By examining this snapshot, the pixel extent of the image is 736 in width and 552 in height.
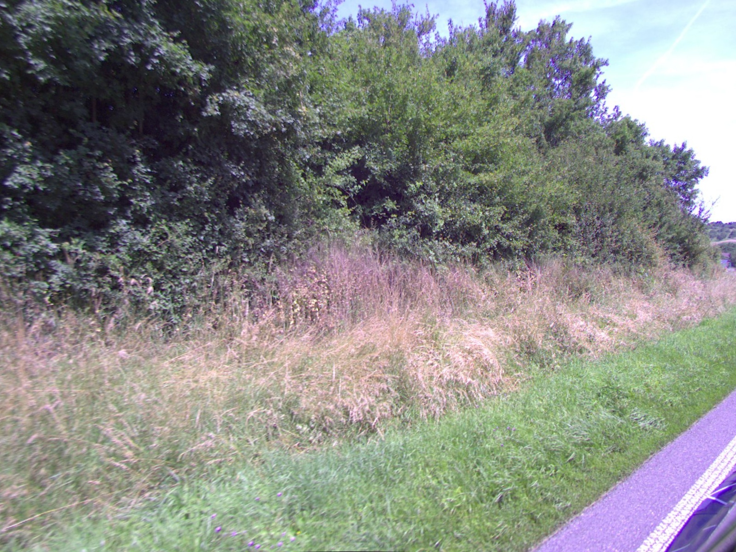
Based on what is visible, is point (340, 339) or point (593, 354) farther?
point (593, 354)

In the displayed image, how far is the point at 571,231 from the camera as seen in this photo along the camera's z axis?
15.3 metres

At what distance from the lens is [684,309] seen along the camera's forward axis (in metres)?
14.2

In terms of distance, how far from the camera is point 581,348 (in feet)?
27.0

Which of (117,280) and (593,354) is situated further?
(593,354)

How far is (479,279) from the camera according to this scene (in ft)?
36.7

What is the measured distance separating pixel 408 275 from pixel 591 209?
1038 cm

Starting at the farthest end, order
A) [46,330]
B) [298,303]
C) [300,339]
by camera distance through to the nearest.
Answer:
[298,303] > [300,339] > [46,330]

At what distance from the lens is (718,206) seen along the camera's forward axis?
79.1ft

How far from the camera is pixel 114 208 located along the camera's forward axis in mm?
5656

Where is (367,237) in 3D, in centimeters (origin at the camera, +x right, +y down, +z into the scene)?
(-2, -75, 918)

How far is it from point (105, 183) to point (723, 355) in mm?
9729

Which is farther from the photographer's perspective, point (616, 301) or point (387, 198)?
point (616, 301)

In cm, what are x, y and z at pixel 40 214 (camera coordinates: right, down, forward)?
(-416, -75, 567)

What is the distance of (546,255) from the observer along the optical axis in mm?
13248

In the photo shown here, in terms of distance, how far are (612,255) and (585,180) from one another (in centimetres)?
292

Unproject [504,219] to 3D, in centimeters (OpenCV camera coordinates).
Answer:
(369, -149, 1250)

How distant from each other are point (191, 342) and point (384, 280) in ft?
12.5

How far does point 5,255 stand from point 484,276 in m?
9.46

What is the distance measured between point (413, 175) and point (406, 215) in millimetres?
868

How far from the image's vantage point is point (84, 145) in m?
5.72

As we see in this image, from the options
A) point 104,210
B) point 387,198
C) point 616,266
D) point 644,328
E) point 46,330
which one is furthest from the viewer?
point 616,266

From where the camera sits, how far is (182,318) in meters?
6.19
